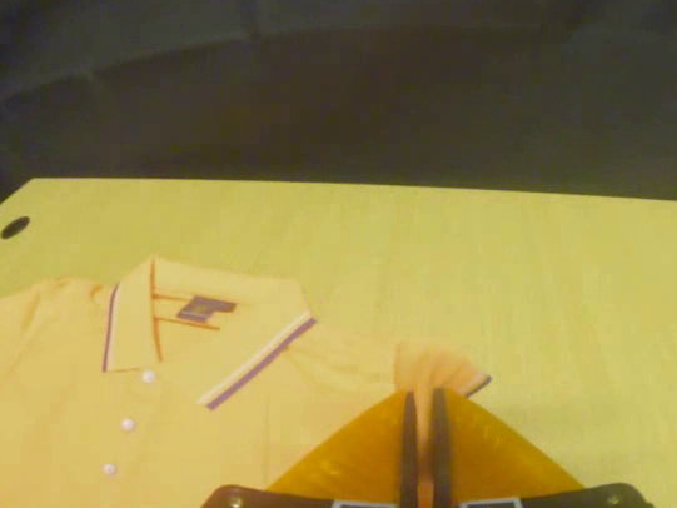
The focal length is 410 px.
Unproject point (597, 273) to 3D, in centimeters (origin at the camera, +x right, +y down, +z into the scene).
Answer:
(20.2, 2.1, 26.8)

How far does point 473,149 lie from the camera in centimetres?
37.6

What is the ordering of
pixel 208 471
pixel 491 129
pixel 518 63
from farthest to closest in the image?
1. pixel 491 129
2. pixel 518 63
3. pixel 208 471

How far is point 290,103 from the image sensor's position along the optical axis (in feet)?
1.295

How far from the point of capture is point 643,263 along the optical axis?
0.869ft

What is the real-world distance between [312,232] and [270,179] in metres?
0.138

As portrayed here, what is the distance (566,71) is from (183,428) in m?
0.449

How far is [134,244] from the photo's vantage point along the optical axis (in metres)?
0.365

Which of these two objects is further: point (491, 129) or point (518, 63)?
point (491, 129)

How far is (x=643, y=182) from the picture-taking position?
338 mm

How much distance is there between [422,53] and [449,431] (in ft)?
1.166

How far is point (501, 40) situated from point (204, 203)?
352 millimetres

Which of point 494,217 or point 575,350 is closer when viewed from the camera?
point 575,350

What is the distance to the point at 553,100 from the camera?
1.046ft

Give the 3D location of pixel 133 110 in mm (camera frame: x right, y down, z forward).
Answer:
(-284, -202, 450)

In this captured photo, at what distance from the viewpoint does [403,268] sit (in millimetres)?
304

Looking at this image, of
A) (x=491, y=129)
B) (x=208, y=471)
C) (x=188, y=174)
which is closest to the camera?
(x=208, y=471)

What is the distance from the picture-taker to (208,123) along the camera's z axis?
1.424ft

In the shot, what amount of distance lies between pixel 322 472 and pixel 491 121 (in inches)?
14.56

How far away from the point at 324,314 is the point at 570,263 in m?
0.198

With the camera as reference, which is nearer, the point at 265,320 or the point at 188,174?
the point at 265,320

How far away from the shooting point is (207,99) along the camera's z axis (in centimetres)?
41.6

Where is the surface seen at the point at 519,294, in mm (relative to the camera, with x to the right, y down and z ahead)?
(129, 35, 266)
